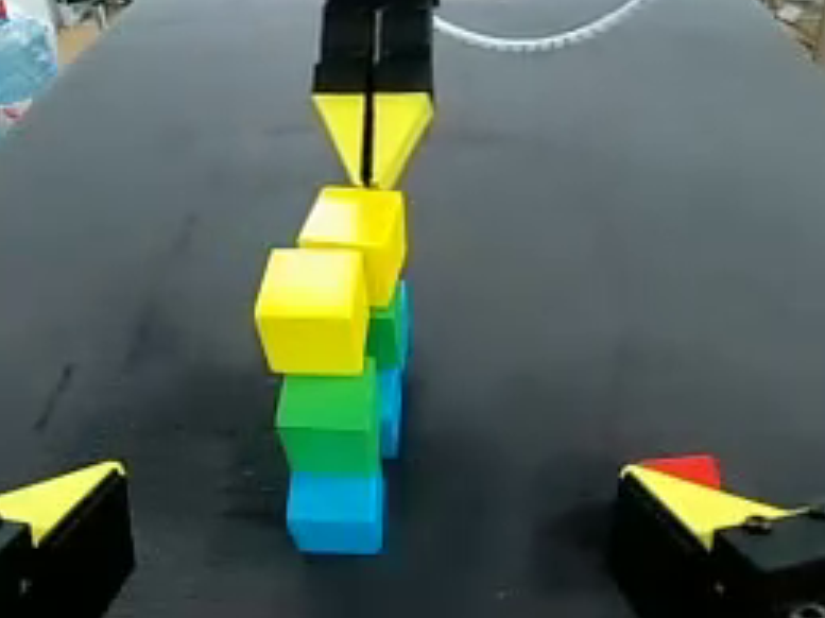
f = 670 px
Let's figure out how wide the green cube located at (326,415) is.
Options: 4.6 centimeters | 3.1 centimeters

3.1 centimeters

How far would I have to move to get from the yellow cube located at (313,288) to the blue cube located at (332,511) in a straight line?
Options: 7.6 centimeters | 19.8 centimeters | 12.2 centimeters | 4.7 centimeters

7.6 centimeters

